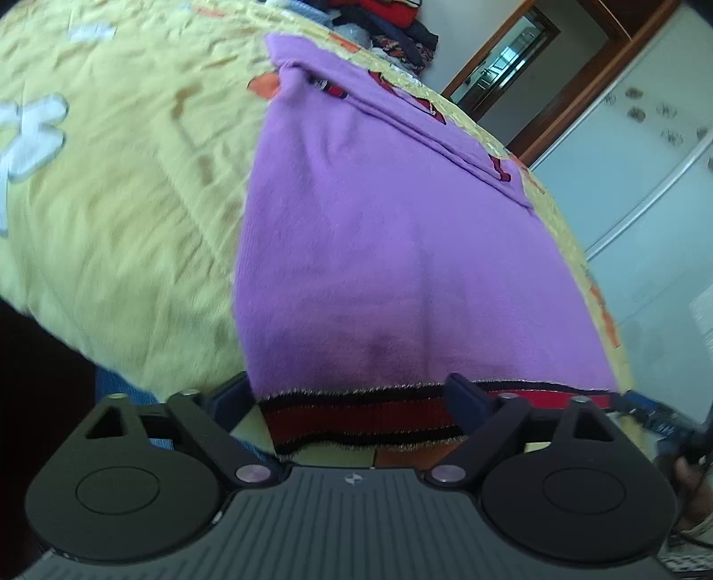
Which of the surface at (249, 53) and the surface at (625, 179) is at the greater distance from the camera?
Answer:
surface at (625, 179)
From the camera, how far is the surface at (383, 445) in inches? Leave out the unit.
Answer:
5.4
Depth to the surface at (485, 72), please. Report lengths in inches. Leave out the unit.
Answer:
133.8
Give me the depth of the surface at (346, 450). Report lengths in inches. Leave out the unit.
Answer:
5.2
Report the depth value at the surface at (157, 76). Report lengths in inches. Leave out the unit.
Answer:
7.3
